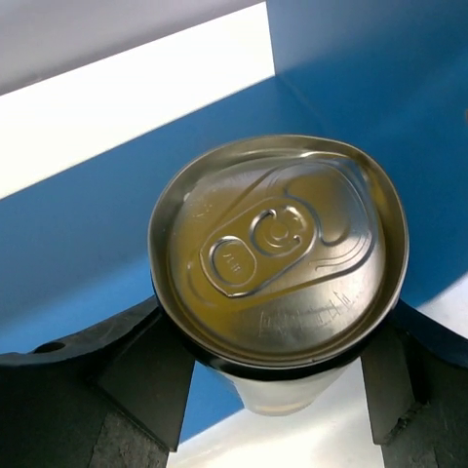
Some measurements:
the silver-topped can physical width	2.4 in.
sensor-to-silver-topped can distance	3.5 in.
